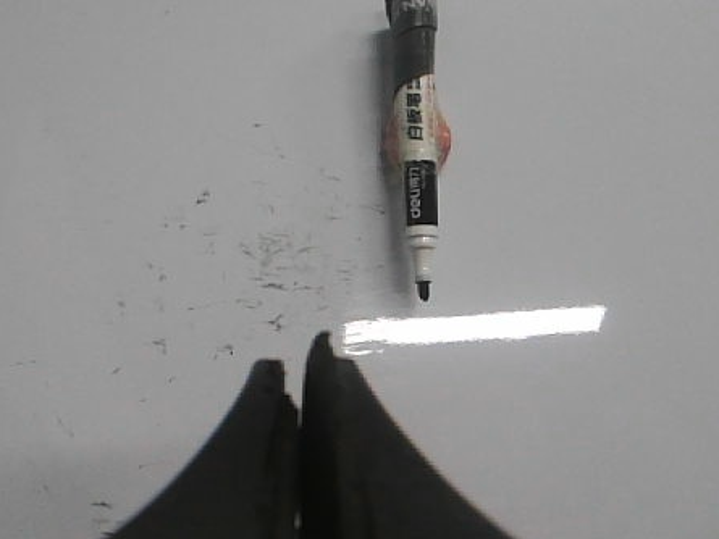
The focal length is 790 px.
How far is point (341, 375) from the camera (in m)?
0.115
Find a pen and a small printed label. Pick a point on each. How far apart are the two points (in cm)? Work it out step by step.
Pen: at (416, 134), depth ~ 33.4 cm
Small printed label: at (420, 173), depth ~ 33.0 cm
Difference in the image plane ~ 1.7 cm
Depth difference = 33.4 - 33.0 = 0.4 cm
Straight-line distance = sqrt(difference in the image plane**2 + depth difference**2) = sqrt(1.7**2 + 0.4**2) = 1.7 cm
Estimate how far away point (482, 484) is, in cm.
33.2
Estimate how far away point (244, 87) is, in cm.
36.2
